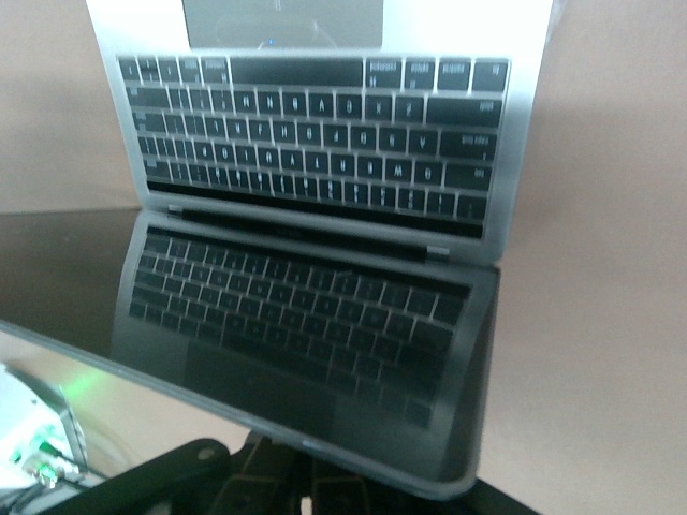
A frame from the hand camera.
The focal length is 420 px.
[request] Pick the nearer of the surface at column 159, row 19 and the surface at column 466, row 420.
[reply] surface at column 466, row 420
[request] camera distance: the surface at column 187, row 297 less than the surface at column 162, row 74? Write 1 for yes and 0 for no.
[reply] 1
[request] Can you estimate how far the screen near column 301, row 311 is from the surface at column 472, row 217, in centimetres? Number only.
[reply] 12.3
